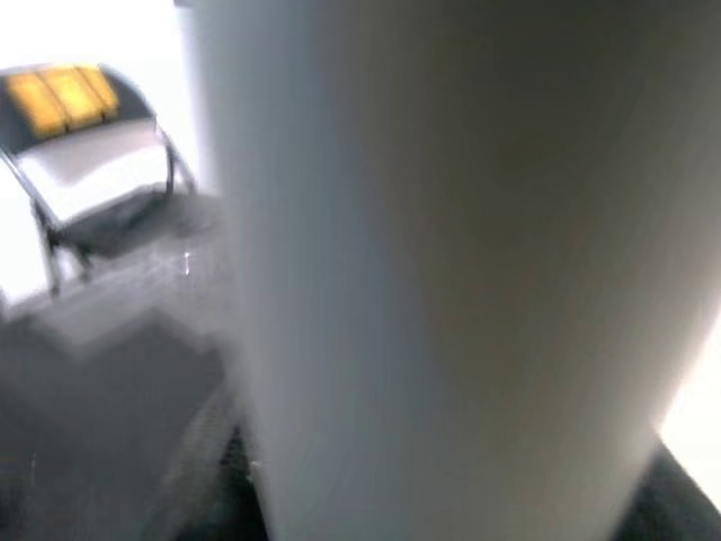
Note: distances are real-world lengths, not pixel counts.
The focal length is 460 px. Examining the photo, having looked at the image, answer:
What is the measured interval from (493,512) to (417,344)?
0.04 m

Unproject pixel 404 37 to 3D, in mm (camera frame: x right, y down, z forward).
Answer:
(4, -22, 45)

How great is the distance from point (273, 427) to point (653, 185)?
0.06 m

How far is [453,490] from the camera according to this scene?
0.07 meters

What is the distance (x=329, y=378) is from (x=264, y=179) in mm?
26

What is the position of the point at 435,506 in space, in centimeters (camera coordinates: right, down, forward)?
(1.1, 3.7, 7.0)

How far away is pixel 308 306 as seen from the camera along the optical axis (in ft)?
0.18

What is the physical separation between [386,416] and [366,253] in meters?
0.02

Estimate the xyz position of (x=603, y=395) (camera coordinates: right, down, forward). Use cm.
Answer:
(3.2, 1.7, 6.1)

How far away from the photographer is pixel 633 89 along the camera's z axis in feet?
0.14

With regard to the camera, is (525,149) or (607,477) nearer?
(525,149)

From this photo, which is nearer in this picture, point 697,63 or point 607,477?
point 697,63

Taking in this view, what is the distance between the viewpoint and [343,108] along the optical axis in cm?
4.2

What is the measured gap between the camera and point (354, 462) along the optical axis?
0.212 ft

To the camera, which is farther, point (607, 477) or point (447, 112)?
point (607, 477)

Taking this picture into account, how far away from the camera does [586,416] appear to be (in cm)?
6.2

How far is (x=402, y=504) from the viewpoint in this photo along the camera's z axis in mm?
70

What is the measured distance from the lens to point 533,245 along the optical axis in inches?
1.90

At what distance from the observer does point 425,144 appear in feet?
0.14

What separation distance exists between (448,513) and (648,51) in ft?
0.22
